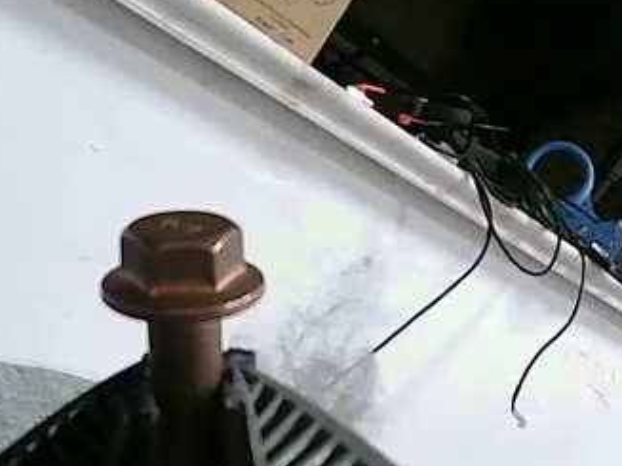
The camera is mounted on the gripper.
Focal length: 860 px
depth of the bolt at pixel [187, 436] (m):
0.13
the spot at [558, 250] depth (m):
0.80
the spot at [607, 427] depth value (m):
1.17
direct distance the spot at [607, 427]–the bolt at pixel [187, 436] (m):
1.14
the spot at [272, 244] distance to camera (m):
0.65
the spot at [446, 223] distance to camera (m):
0.77
